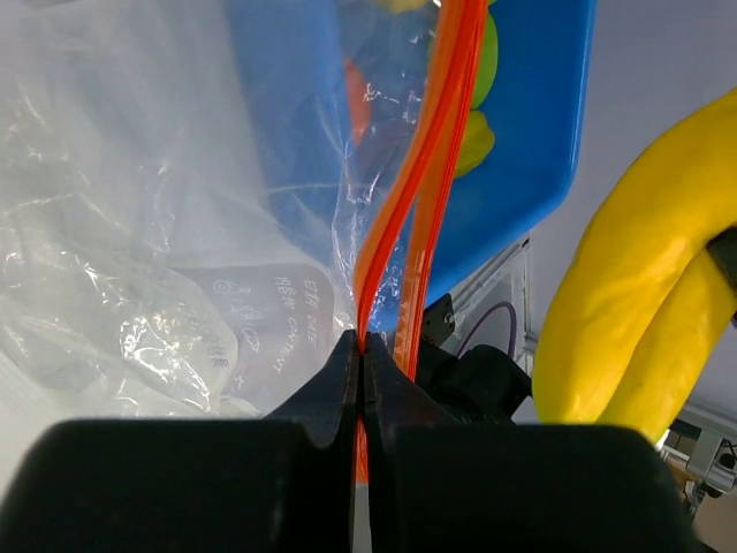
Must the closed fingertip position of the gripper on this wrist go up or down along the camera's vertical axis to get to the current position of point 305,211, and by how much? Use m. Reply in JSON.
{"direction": "up", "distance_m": 0.068}

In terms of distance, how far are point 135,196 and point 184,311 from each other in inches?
3.20

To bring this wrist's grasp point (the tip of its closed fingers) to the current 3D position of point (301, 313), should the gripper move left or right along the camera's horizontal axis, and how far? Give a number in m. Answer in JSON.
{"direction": "left", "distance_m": 0.049}

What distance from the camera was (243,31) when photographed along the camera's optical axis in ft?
0.882

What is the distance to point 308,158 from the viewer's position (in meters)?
0.298

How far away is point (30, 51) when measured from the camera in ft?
0.739

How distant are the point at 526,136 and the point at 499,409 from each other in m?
0.270

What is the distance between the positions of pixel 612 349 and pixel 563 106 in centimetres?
31.0

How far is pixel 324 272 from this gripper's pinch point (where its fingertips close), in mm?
180

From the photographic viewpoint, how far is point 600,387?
18.3 cm

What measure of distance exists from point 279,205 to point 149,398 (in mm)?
160

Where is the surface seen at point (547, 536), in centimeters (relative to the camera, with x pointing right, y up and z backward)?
(1.1, -1.6, -2.9)

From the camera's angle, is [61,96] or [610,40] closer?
[61,96]

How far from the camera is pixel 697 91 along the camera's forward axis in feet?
1.452

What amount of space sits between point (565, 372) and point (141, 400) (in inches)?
10.58

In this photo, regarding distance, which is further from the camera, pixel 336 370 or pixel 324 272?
pixel 324 272

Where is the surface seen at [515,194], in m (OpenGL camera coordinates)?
(0.144, 0.086, -0.443)

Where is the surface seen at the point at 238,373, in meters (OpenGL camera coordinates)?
(-0.097, -0.069, -0.330)

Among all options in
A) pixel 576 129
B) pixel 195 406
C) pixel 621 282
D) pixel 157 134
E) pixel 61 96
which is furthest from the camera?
pixel 576 129

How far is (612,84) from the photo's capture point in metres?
0.488

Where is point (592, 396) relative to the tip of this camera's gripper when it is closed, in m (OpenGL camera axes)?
(0.093, -0.028, -0.034)

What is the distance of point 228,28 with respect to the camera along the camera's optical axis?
27.3cm

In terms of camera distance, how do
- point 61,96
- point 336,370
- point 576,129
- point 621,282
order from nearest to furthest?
1. point 336,370
2. point 621,282
3. point 61,96
4. point 576,129

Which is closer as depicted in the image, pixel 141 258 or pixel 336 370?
pixel 336 370

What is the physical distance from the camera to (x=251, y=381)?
13.18 inches

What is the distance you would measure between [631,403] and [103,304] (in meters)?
0.294

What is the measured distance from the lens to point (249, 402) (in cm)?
33.7
